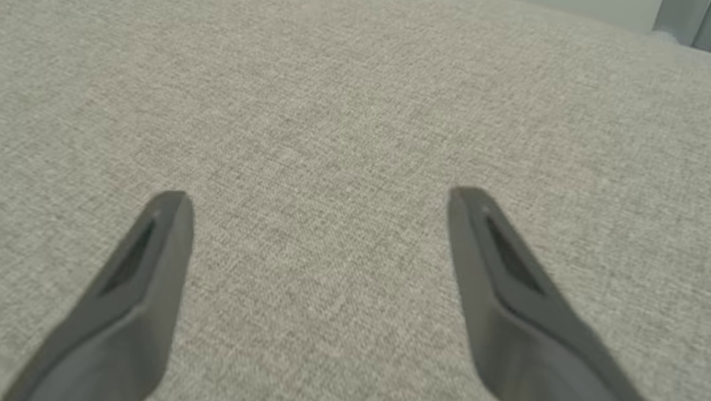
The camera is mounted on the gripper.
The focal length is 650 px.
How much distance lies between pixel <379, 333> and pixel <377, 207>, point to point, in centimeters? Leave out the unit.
4
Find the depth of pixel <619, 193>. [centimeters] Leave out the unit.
18
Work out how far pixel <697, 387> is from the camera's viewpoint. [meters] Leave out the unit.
0.14
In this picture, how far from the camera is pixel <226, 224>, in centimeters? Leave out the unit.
16
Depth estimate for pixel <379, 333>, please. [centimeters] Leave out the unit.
14
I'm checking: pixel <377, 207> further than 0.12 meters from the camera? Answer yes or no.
yes
